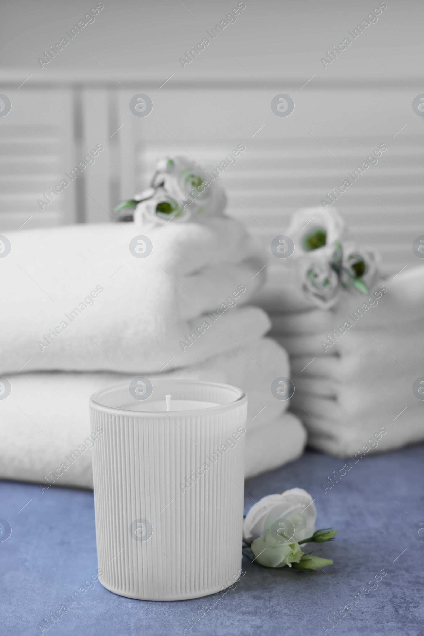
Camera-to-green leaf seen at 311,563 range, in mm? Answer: about 476 mm
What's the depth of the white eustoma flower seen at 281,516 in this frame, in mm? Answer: about 483 mm
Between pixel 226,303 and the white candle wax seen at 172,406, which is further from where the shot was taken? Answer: pixel 226,303
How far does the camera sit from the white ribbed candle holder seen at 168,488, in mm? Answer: about 437 mm
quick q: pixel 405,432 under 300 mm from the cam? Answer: no
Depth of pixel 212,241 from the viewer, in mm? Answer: about 615 mm
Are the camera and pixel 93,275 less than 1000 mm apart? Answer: yes
